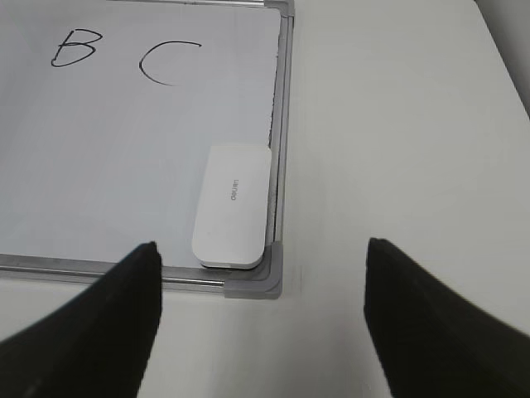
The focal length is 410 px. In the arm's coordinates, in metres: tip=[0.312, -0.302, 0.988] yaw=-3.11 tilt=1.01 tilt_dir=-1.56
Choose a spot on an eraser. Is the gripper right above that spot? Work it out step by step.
Eraser: at (233, 205)
Going straight down, the gripper lands at: (249, 382)
Gap right in the image ≈ -0.016 m
Gap up in the image ≈ 0.147 m
Image right, in the arm's axes = (cos(yaw), sin(yaw)) = (cos(-3.11), sin(-3.11)) = (-1.000, -0.032)
Image up, in the arm's axes = (-sin(yaw), cos(yaw)) = (0.032, -1.000)
Move = gap right · image right + gap up · image up = -0.016 · (-1.000, -0.032) + 0.147 · (0.032, -1.000) = (0.021, -0.146) m
Target = tip + move = (0.312, -0.302) + (0.021, -0.146) = (0.333, -0.448) m
Length of the move = √(0.021² + (-0.146)²) = 0.148 m
Lined up (within 0.02 m)? 0.148 ≥ 0.02, so no
